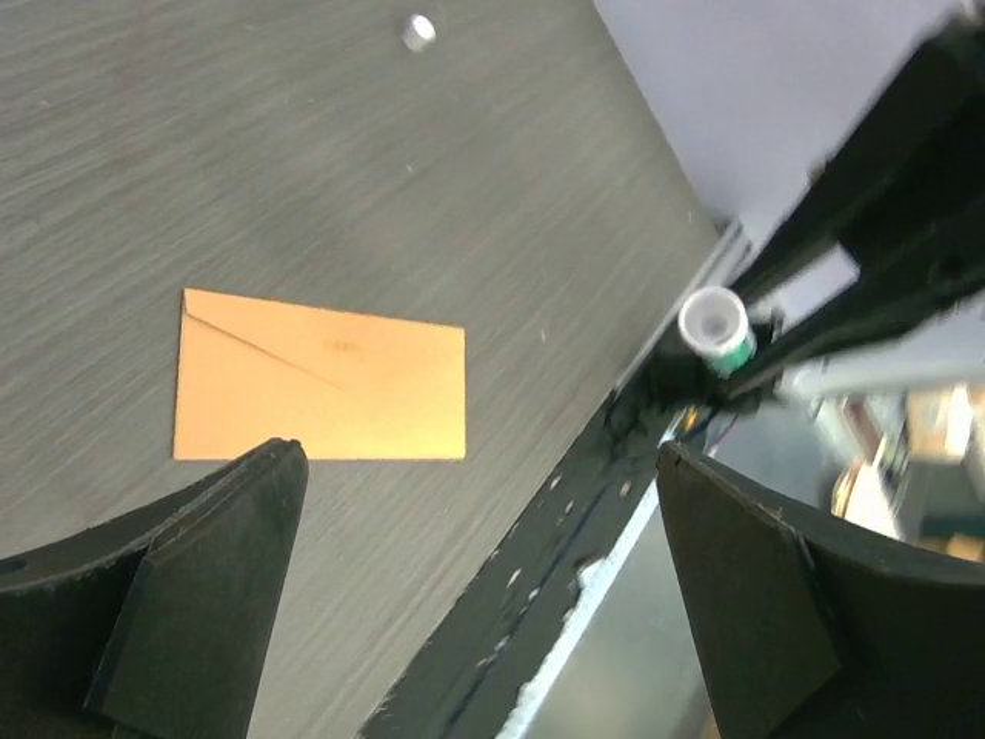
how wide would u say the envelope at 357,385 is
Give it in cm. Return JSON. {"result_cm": 10.8}
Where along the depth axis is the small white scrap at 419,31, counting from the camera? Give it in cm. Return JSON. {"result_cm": 51.4}
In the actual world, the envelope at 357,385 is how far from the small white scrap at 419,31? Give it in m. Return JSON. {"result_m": 0.311}
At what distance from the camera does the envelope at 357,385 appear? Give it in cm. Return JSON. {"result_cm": 45.3}
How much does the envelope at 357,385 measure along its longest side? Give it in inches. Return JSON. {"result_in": 8.5}
